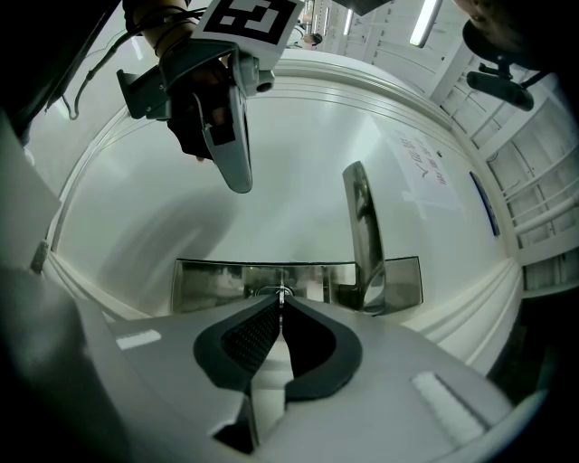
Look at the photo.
Question: which one is more distant the handle seen at <362, 226> or the lock plate seen at <209, 280>
Answer: lock plate

Question: Estimate depth: pixel <249, 279>. Measure in centimetres. Round it. Digits only.
Answer: 14

Question: Which would the camera see as farther away: pixel <334, 140> or pixel <259, 259>?
Answer: pixel <334, 140>

Question: How much distance separates the camera from pixel <378, 210>, in centimetres? Round it. Digits only.
Answer: 18

Question: How far from the handle seen at <362, 226> is the lock plate seen at <209, 280>, in centimetres? Round it. Digits only.
Answer: 17

Question: Calculate the distance from pixel <226, 225> to pixel <253, 227>. Measure in centimetres. Round it. Digits only.
Answer: 4

Question: Depth reading at pixel <253, 227>, in centimetres? Round it. Digits only.
Answer: 16

Question: What distance is pixel <165, 213> from the camera at, in centimetres? Round it. Digits only.
Answer: 16

